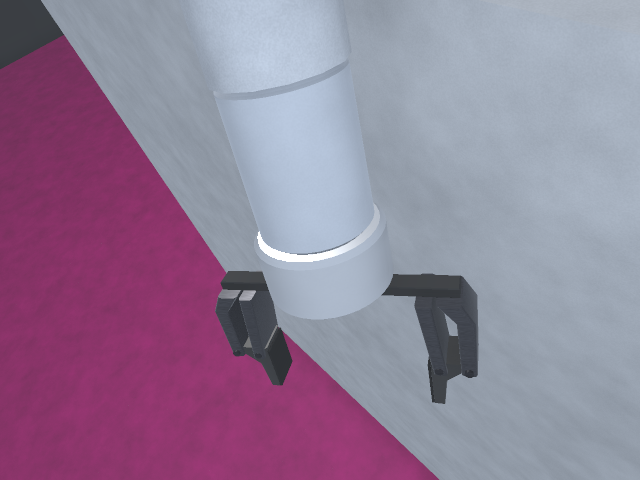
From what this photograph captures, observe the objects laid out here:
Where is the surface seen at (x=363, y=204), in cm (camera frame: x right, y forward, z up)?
(1.9, 20.7, 1.6)

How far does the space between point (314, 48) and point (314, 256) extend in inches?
3.39

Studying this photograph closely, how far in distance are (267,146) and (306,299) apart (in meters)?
0.074

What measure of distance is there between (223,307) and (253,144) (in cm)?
11.9

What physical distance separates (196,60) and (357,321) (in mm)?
364

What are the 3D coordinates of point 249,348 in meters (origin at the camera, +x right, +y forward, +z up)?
(-0.043, 0.289, -0.066)

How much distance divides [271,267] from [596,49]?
148mm

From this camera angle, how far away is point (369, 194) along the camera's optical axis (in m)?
0.213

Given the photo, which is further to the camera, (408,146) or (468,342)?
(408,146)

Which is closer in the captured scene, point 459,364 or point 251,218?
point 459,364

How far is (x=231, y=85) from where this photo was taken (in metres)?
0.169

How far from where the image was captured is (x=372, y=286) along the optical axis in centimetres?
22.0

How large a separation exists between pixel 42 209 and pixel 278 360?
1.898 m

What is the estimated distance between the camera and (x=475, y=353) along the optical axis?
0.235 metres

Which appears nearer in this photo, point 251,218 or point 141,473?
point 251,218

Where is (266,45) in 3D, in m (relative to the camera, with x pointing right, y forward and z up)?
(-0.018, 0.158, 0.065)

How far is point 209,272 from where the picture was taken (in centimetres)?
145.9

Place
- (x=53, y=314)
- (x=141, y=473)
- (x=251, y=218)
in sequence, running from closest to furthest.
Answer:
(x=251, y=218) < (x=141, y=473) < (x=53, y=314)

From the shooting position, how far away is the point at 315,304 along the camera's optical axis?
217mm

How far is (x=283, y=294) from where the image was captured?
0.222 metres

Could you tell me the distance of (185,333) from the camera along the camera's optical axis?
134.0 centimetres

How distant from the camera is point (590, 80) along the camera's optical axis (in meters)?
0.162

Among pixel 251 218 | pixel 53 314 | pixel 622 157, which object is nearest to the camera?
pixel 622 157
